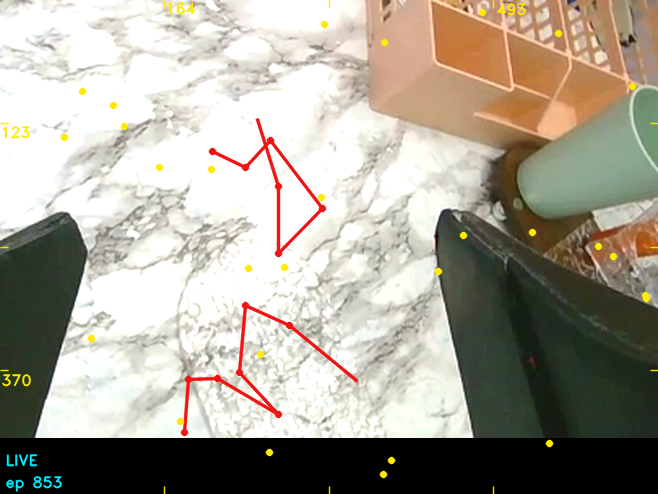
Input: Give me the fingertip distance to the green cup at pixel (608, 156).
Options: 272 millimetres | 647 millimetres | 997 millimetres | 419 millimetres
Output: 419 millimetres
